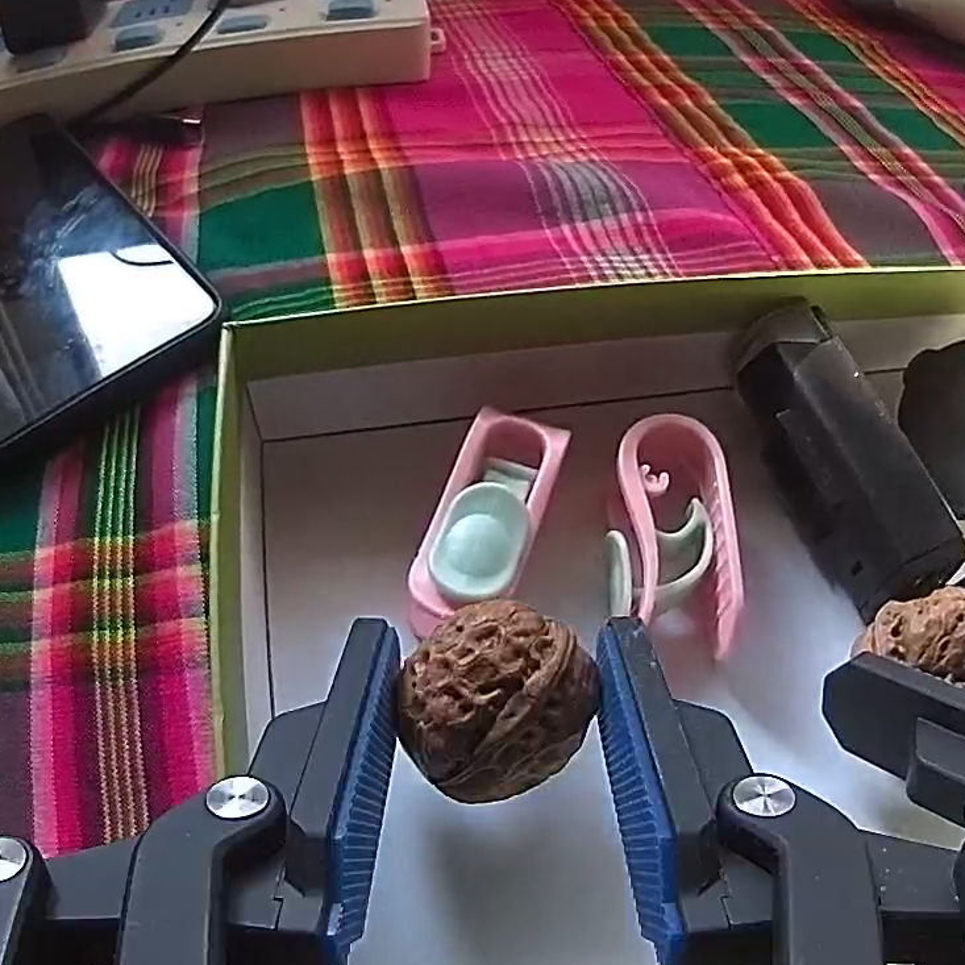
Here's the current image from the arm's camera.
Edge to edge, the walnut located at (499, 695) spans 2.9 cm.
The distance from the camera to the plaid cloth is 13.6 cm.
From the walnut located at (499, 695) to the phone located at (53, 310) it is 15.8 cm.
